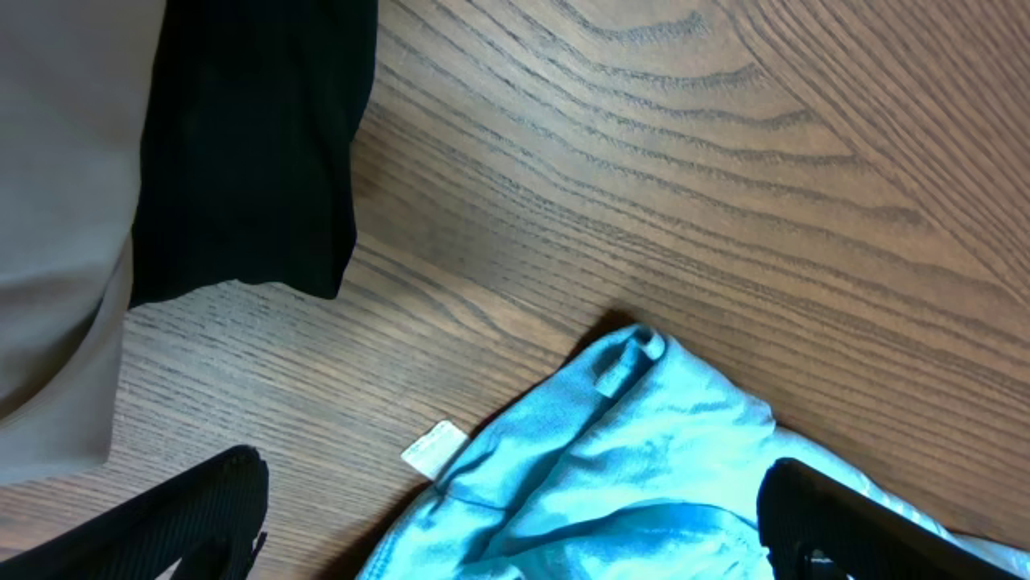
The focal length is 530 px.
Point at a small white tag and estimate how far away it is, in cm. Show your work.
Pixel: (438, 445)
Edges: (416, 469), (456, 429)
Size in pixels = sqrt((456 - 416)^2 + (469 - 429)^2) = 57 px
True size ≈ 2.6 cm
Distance from the camera = focal length * true size / size in pixels = 530 * 2.6 / 57 = 24.2 cm
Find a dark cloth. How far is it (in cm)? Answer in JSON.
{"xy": [266, 62], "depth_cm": 10.2}
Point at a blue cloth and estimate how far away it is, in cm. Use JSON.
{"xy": [599, 488], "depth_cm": 21.6}
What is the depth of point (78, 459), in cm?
9.7
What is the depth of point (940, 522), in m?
0.339
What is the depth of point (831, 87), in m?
0.200
